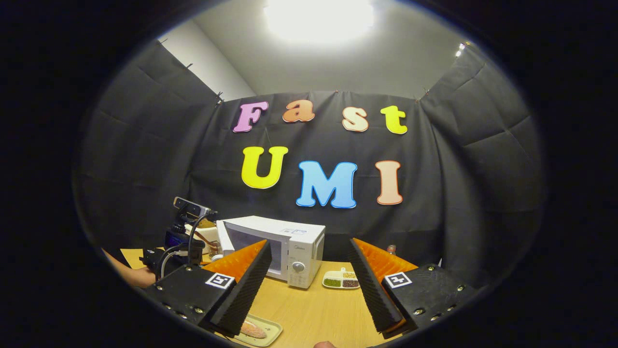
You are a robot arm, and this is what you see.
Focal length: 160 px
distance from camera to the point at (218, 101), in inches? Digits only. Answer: 48.0
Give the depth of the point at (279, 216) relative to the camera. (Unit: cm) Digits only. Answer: 89.5
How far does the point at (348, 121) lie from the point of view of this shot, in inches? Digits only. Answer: 38.5
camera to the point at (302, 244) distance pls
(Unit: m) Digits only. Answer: 0.436
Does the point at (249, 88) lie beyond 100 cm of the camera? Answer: Yep
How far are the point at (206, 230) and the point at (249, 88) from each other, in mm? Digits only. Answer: 2725
